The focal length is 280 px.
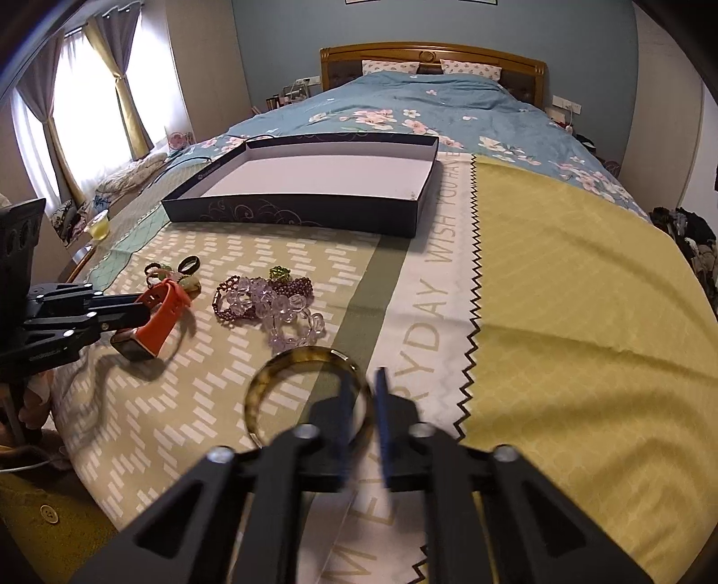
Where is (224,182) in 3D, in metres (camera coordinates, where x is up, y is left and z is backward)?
(0.183, 0.193, -0.326)

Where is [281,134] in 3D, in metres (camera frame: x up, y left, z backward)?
(0.670, 0.300, -0.865)

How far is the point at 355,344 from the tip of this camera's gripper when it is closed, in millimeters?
26

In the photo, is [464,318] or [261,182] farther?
[261,182]

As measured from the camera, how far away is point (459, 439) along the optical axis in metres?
0.107

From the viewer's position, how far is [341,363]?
13.8 cm

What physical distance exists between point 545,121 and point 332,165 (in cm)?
139.1

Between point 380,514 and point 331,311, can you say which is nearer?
point 380,514

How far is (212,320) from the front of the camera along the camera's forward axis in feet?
0.546

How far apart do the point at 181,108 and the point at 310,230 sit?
2.667 meters

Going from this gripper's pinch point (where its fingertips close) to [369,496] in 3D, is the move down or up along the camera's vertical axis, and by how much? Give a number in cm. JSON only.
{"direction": "down", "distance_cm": 3.8}

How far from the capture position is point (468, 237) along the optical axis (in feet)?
0.653

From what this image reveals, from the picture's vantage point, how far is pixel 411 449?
76 mm

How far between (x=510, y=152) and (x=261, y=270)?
30.98 inches

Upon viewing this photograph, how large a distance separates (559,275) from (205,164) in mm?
567

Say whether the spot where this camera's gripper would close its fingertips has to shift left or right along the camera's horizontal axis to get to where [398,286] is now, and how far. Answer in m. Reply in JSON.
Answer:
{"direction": "right", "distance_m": 0.023}

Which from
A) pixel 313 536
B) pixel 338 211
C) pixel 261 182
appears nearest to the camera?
pixel 313 536

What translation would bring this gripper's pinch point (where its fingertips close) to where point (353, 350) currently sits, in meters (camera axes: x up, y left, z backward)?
(0.016, 0.005, -0.016)

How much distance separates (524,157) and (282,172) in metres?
0.659

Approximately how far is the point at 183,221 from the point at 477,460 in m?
0.352

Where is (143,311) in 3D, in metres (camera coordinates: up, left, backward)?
(0.000, 0.161, -0.158)

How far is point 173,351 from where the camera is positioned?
15.2 cm

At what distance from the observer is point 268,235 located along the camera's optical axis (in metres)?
0.224

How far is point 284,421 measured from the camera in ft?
0.398

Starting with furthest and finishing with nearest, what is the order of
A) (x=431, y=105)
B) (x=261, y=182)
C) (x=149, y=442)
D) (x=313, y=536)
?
1. (x=431, y=105)
2. (x=261, y=182)
3. (x=149, y=442)
4. (x=313, y=536)

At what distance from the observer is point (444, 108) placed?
36.02 inches

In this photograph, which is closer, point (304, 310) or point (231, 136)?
point (304, 310)
